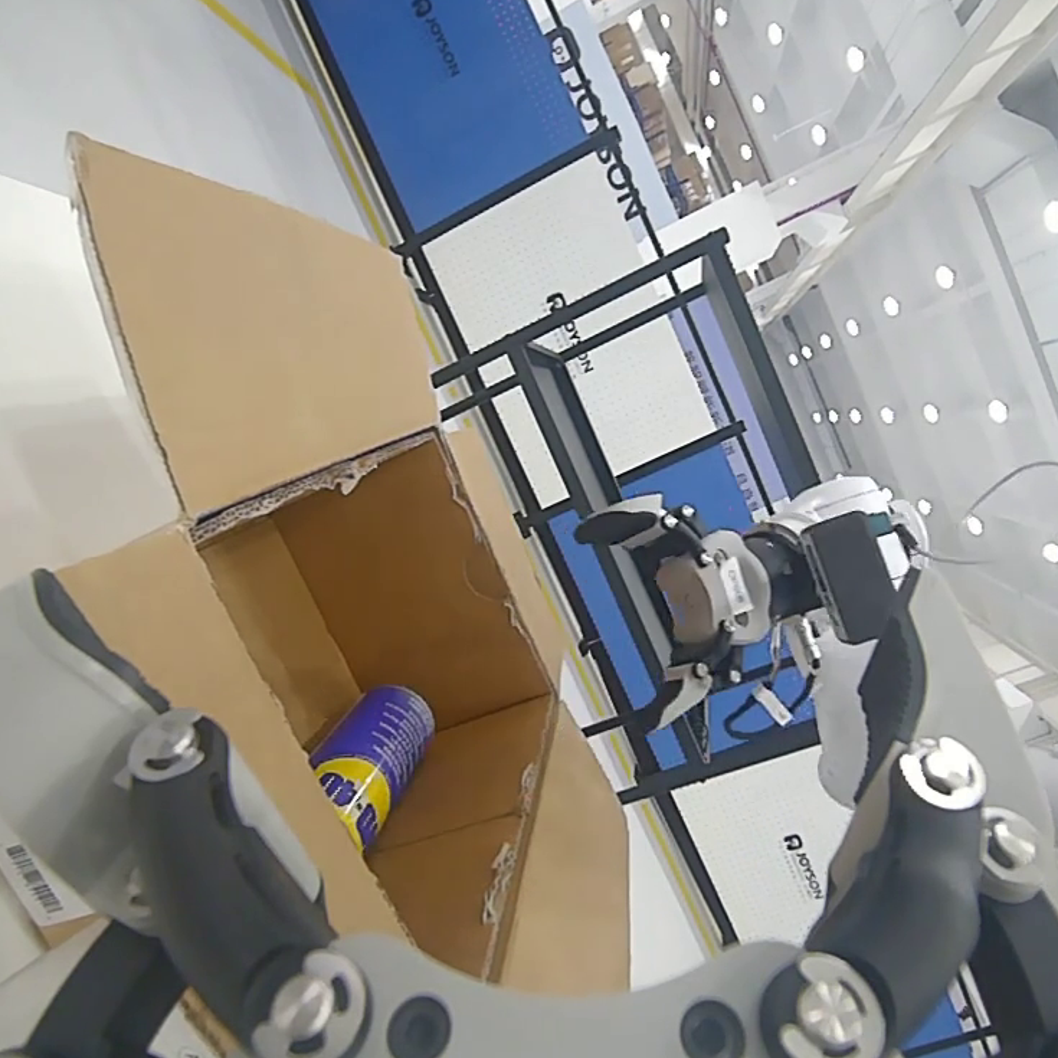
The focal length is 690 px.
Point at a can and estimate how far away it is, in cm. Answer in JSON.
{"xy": [373, 762], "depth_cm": 43.1}
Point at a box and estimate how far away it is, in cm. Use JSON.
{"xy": [265, 347], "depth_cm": 27.2}
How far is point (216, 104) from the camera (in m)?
2.192
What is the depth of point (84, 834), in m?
0.078
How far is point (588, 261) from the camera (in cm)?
311.6
